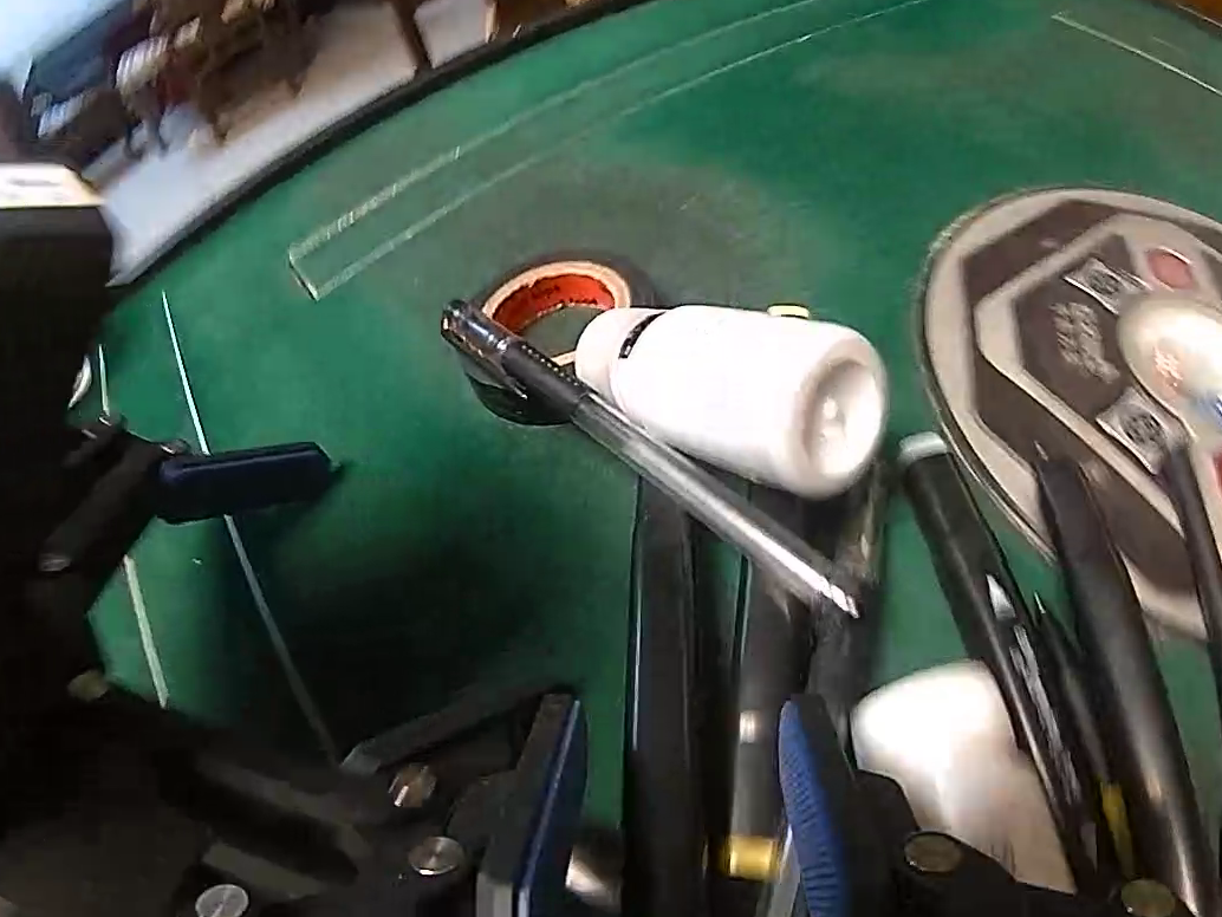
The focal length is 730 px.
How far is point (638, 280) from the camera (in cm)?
22.0
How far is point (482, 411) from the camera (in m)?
0.20
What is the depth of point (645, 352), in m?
0.16
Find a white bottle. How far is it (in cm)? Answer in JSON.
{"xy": [775, 398], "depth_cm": 13.2}
